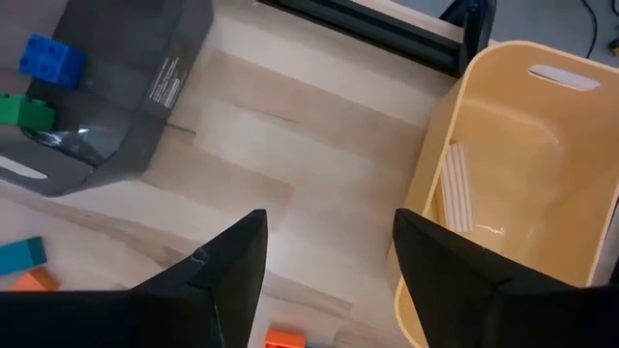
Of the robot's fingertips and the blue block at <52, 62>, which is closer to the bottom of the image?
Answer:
The robot's fingertips.
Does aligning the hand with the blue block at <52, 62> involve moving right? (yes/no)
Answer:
No.
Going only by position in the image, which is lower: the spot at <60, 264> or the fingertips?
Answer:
The spot at <60, 264>.
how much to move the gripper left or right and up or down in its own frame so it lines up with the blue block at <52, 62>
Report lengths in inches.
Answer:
8.5 in left / 2.0 in up.
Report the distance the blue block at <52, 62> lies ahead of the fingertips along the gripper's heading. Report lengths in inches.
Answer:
Approx. 6.6 in.
